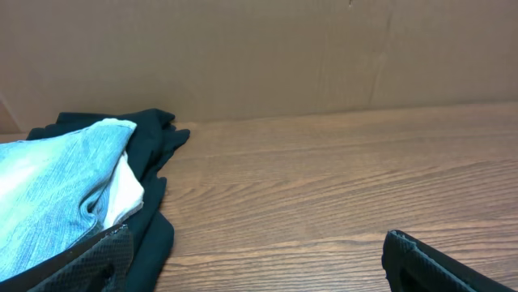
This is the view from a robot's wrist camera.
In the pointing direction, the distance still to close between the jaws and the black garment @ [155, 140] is 33.7 cm.
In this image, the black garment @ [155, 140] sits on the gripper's left.
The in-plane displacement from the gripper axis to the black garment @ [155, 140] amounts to 17.9 cm left and 11.6 cm down.
